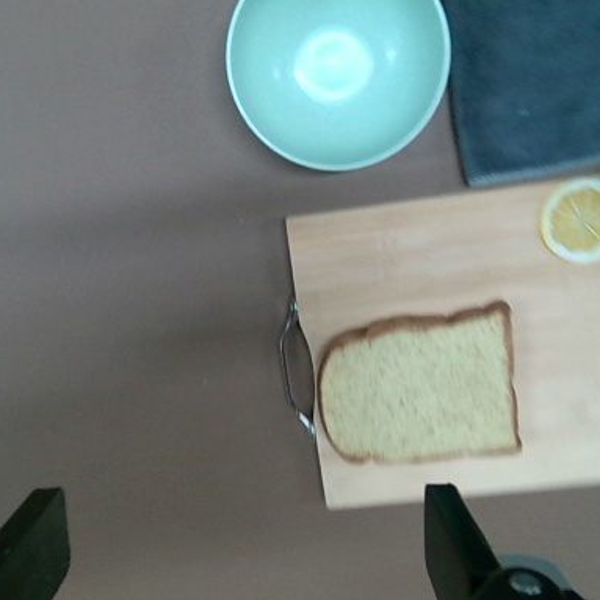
(1) How far is the lemon slice laterally from where the fingertips are? Use a full sentence.
Solution: To line the gripper up with the lemon slice, it needs to move 8.6 in to the right.
(2) Is the fingertip distance to the green bowl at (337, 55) shorter than 7.5 in?
Solution: no
(3) In the approach direction, what's the distance between the fingertips and the lemon slice? Use a full sentence.
Solution: Counting only the direction the gripper points, the lemon slice is ahead of the jaw tips by 10.3 in.
